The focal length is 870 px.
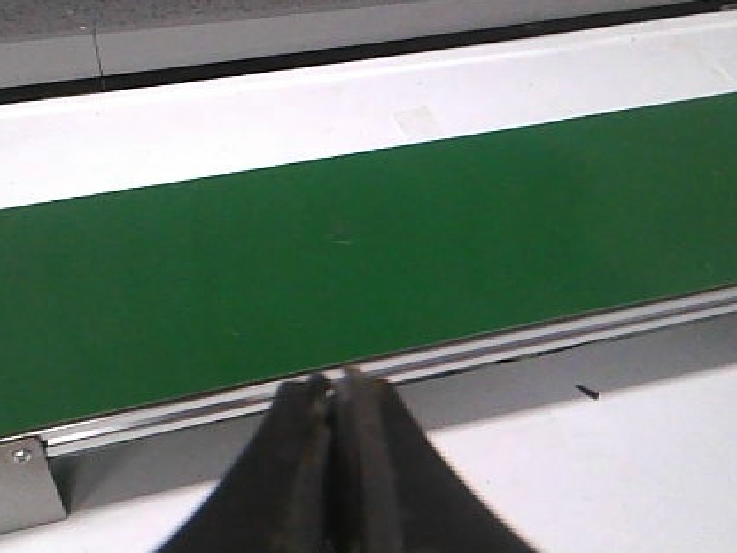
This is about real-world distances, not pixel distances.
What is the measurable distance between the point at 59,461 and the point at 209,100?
321 millimetres

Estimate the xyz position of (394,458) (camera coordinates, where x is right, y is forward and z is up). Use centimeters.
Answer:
(0.3, 9.4, -1.9)

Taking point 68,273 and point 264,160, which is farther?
point 264,160

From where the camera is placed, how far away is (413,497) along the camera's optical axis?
8.6 cm

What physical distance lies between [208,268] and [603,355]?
0.751 feet

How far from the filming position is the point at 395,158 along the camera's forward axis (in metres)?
0.511

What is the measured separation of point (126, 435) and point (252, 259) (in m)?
0.110

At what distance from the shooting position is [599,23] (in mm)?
754

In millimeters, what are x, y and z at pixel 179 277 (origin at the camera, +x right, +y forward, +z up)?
(-96, 439, 0)

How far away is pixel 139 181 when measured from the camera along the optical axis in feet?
1.937

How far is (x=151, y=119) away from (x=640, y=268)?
371 mm

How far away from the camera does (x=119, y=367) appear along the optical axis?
0.398 metres

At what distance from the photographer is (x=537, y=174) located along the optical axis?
0.505 meters

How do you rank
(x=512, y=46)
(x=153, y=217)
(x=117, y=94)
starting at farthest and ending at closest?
(x=512, y=46)
(x=117, y=94)
(x=153, y=217)

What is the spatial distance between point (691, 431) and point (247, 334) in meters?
0.240

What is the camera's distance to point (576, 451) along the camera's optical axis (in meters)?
0.460

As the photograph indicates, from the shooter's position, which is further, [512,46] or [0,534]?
[512,46]

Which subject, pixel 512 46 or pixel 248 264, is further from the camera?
pixel 512 46

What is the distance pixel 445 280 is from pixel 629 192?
0.428 ft

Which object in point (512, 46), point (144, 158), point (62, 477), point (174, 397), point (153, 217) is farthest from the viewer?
point (512, 46)

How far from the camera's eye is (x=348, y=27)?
0.684 metres

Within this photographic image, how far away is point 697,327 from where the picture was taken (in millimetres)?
522

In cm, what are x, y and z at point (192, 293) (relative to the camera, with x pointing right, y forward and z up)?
(-8.8, 43.2, -0.8)
